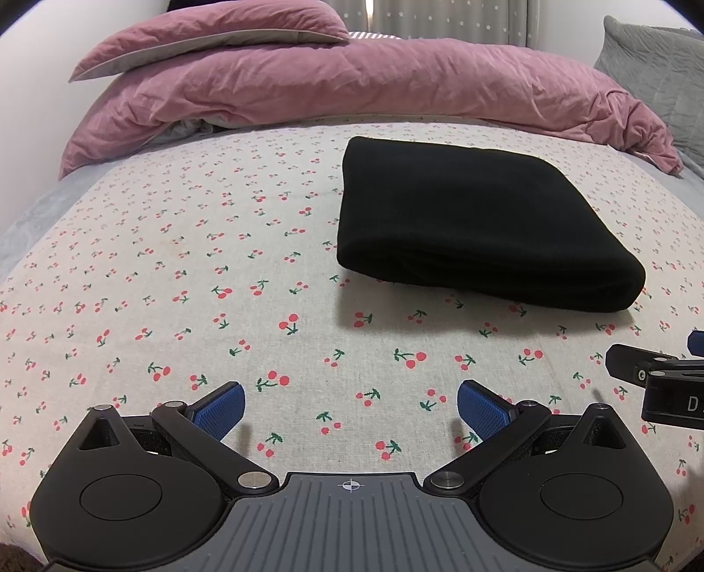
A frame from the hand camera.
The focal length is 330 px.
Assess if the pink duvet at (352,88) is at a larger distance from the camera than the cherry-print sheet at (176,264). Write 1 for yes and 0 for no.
1

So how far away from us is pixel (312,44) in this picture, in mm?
Roughly 507 millimeters

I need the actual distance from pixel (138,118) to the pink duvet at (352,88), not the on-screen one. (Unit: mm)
Roughly 441 millimeters

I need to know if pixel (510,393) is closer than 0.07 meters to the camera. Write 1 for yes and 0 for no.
0

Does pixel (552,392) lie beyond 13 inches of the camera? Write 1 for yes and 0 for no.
0

